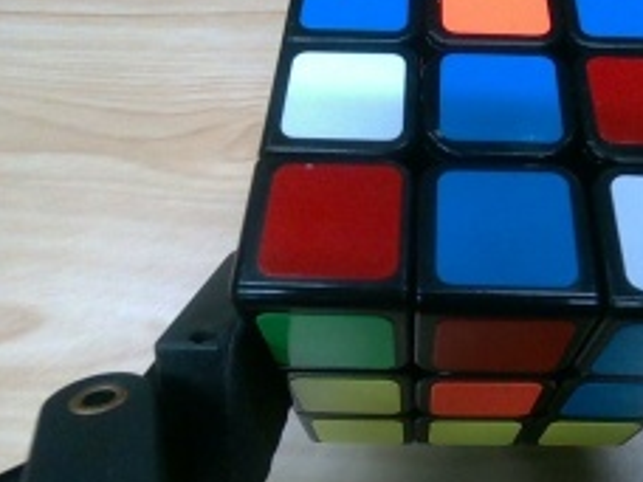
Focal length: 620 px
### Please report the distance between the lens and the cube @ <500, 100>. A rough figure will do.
69 millimetres

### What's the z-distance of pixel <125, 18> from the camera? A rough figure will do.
219 millimetres

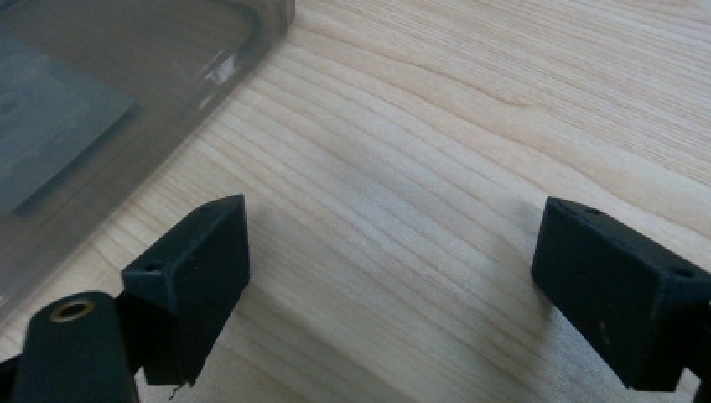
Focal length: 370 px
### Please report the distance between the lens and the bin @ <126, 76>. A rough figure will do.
136 millimetres

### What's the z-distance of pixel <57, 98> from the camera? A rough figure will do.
131 millimetres

